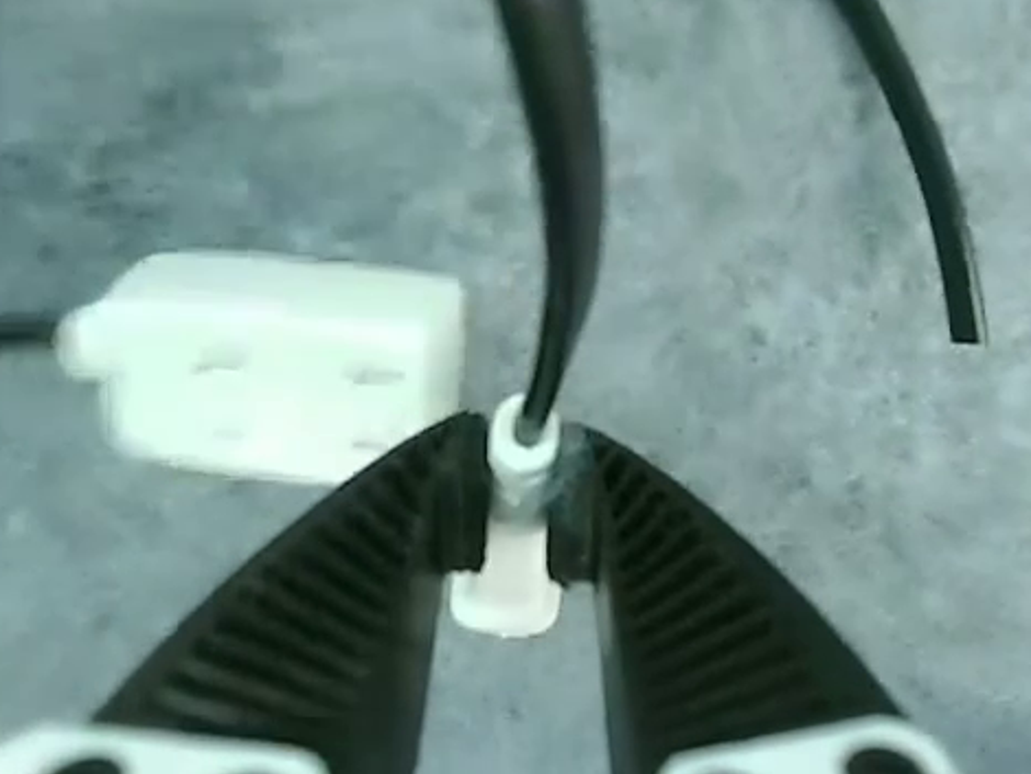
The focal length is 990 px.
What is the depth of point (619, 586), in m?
0.10
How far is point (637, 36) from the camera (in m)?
0.13
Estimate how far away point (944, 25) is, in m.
0.13
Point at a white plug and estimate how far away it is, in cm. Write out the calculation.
Pixel: (240, 365)
Endpoints: (247, 474), (270, 254)
Span in the image = sqrt((270 - 247)^2 + (474 - 254)^2) = 221 px
Real span ≈ 3.2 cm
Depth = focal length * real span / span in the image = 990 * 3.2 / 221 = 14.3 cm
